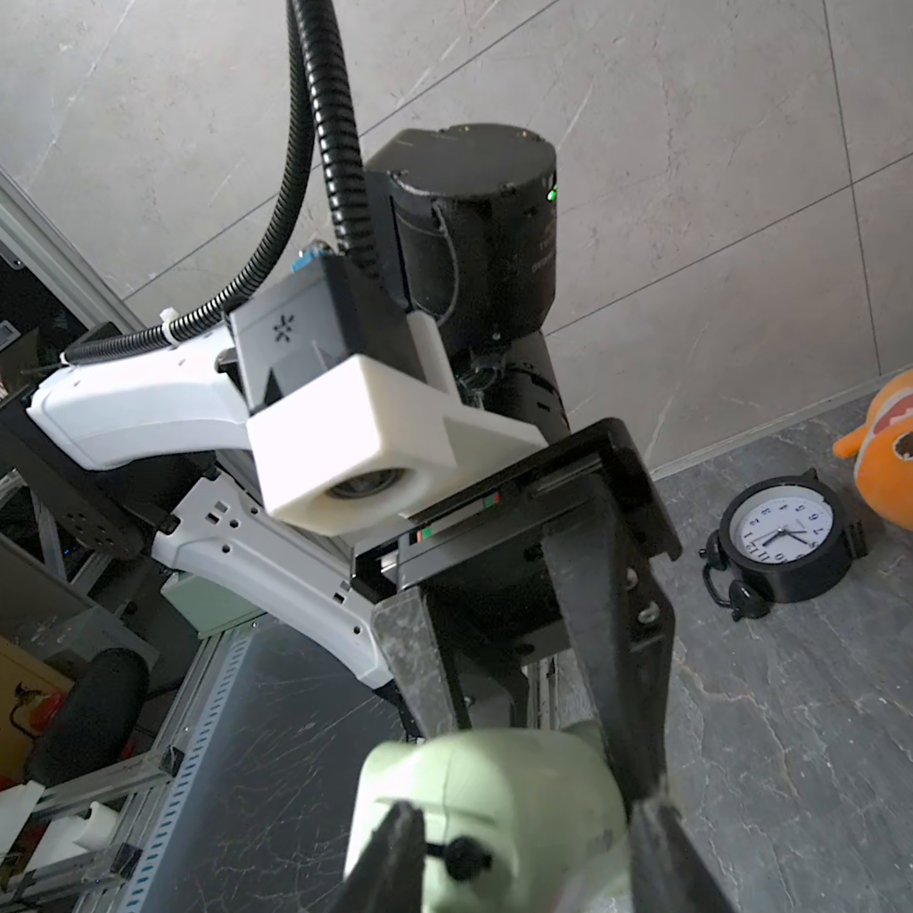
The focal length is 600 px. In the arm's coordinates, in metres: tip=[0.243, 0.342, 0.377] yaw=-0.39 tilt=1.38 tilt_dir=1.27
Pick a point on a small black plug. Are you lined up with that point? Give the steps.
Small black plug: at (466, 862)
Going straight down, the gripper lands at: (545, 834)
Error right in the picture ≈ -0.011 m
Error up in the picture ≈ -0.004 m
Picture right, in the arm's axes = (cos(yaw), sin(yaw)) = (cos(-0.39), sin(-0.39)) = (0.925, -0.380)
Picture up, in the arm's axes = (-sin(yaw), cos(yaw)) = (0.380, 0.925)
Move = error right · picture right + error up · picture up = -0.011 · (0.925, -0.380) + (-0.004) · (0.380, 0.925) = (-0.012, 0.000) m
New position = tip + move = (0.243, 0.342) + (-0.012, 0.000) = (0.231, 0.342) m
Distance to move = √((-0.012)² + 0.000²) = 0.012 m
Lined up (within 0.02 m)? 0.012 < 0.02, so yes
